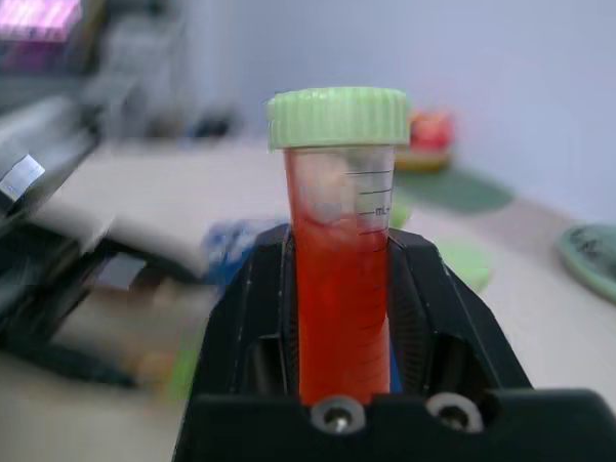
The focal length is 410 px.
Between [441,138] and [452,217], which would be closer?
[452,217]

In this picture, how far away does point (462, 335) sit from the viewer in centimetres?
6.6

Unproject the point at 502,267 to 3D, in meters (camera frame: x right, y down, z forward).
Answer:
(0.215, 0.041, 0.446)

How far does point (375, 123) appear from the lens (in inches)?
3.23

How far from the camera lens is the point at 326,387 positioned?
103 mm

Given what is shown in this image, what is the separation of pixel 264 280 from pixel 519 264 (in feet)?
1.494

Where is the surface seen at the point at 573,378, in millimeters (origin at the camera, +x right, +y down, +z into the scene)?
(202, 112, 305)

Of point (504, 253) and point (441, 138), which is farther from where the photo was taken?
point (441, 138)

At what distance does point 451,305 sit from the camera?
0.070 metres

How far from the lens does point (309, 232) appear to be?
0.305 feet

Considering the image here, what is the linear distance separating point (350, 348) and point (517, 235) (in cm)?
50.0

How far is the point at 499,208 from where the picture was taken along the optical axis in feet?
1.973

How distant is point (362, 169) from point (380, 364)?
5.2cm

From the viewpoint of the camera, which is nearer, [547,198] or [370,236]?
[370,236]

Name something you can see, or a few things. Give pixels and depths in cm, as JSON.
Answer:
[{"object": "green cap", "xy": [338, 119], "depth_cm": 8.0}]

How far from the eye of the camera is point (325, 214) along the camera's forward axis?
90 mm

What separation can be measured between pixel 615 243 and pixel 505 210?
0.538ft

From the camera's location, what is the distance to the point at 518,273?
441 millimetres
